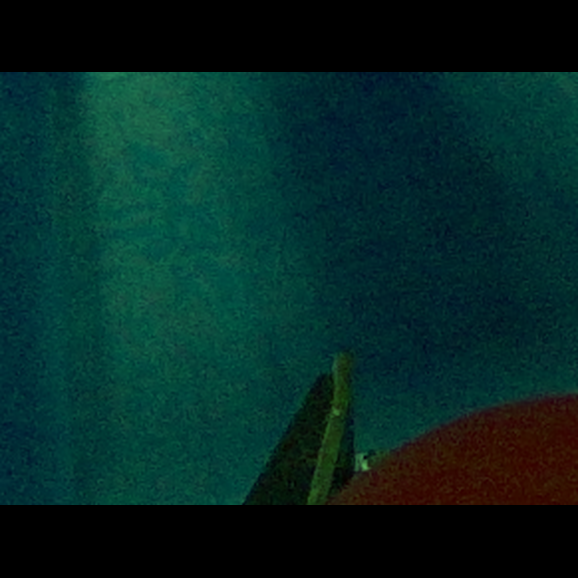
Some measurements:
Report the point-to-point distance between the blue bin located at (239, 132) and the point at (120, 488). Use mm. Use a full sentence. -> The 3D distance between the blue bin located at (239, 132) and the point at (120, 488) comes to 207 millimeters.
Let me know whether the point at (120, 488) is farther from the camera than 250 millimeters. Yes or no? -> Yes
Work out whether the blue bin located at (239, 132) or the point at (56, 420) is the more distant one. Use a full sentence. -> When the blue bin located at (239, 132) and the point at (56, 420) are compared by camera distance, the farther is the blue bin located at (239, 132).
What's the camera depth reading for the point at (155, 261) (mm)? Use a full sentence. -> Measured from the camera, the point at (155, 261) is 413 millimeters away.
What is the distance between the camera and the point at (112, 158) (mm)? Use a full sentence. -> The point at (112, 158) is at a depth of 463 millimeters.
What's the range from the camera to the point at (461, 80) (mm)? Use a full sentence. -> In camera coordinates, the point at (461, 80) has a depth of 442 millimeters.
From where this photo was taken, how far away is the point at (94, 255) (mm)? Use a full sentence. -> The camera is separated from the point at (94, 255) by 422 millimeters.
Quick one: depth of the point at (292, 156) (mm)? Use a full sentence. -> The camera's distance to the point at (292, 156) comes out to 437 millimeters.
